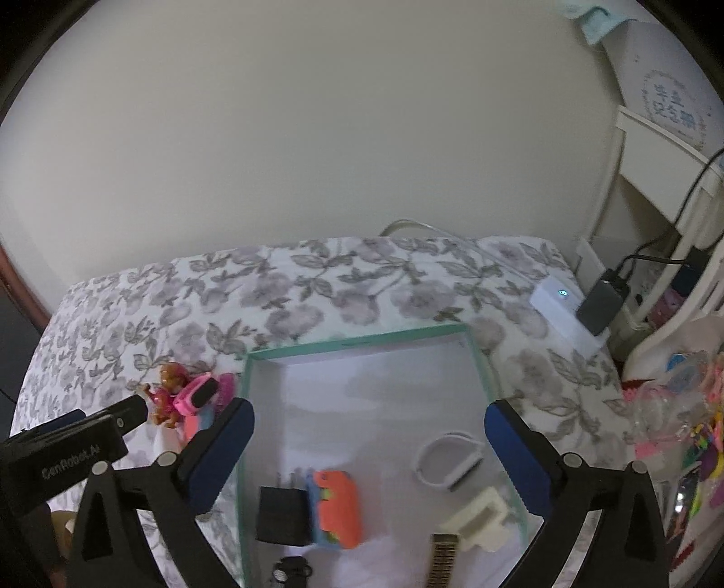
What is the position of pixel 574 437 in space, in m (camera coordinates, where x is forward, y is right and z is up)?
(0.209, 0.214, -0.123)

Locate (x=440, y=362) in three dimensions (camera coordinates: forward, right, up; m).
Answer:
(0.277, 0.075, -0.045)

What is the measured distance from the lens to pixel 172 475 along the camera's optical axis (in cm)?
5.6

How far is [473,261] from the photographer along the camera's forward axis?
0.370 m

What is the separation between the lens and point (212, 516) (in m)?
0.190

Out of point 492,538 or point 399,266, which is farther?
point 399,266

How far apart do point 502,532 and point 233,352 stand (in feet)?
1.092

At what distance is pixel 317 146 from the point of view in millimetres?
336

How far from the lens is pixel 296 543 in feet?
0.516

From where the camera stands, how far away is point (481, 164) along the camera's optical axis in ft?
1.124

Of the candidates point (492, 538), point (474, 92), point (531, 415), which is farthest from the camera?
point (474, 92)

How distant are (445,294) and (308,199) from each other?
0.832ft

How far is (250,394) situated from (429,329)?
191 millimetres

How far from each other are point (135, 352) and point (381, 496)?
39.9 cm

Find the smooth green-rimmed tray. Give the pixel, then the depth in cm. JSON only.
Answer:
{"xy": [362, 340], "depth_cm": 27.4}

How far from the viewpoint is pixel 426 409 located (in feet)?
0.816

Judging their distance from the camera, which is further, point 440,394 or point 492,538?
point 440,394

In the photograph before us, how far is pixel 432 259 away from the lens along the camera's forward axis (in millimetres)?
377
